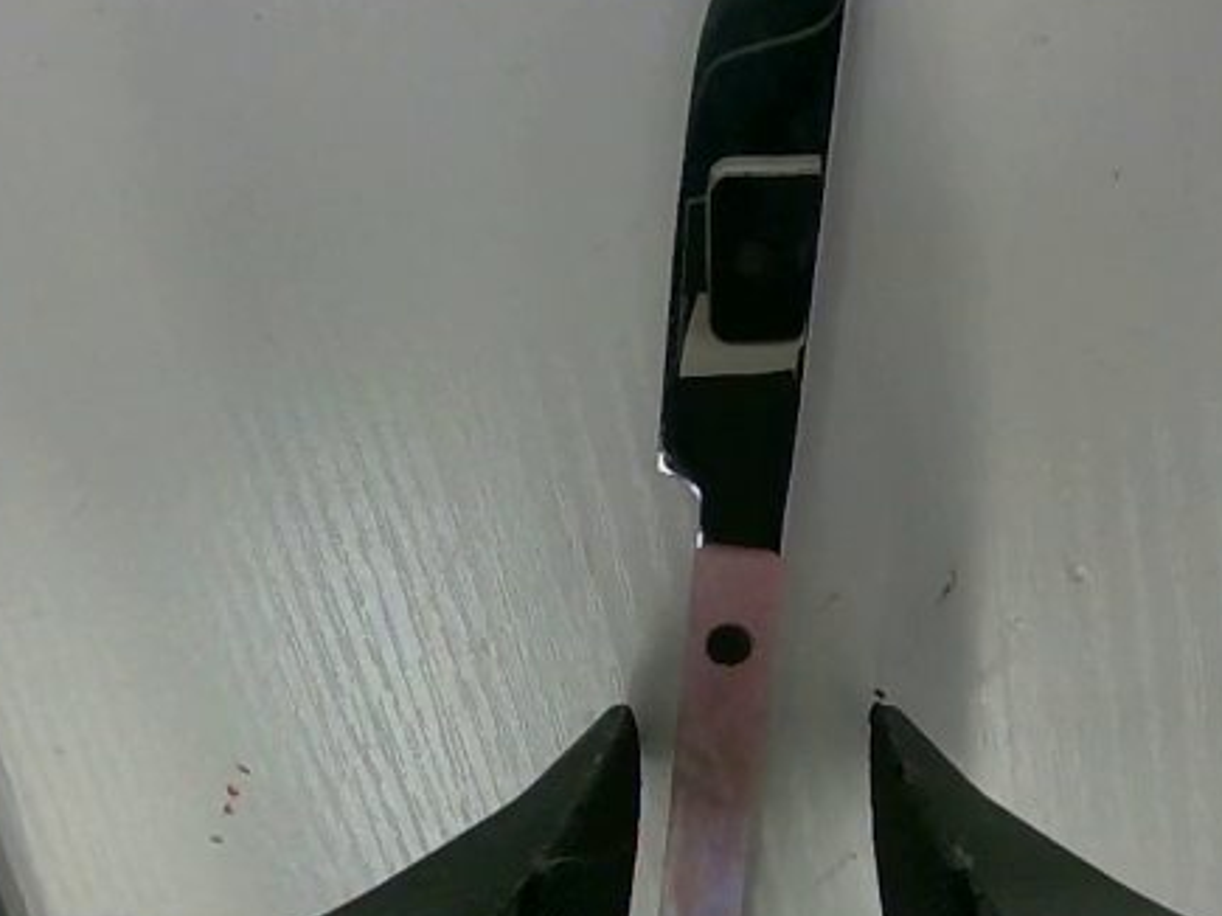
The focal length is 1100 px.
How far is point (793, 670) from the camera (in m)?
0.149
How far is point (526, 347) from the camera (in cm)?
13.7
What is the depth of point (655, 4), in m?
0.127
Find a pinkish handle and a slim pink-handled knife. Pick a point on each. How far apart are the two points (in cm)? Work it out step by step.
Pinkish handle: pixel (731, 619), depth ≈ 14.0 cm
Slim pink-handled knife: pixel (771, 49), depth ≈ 12.4 cm
Difference across the image ≈ 6.6 cm
Depth difference = 14.0 - 12.4 = 1.6 cm
Straight-line distance = √(difference across the image² + depth difference²) = √(6.6² + 1.6²) = 6.8 cm
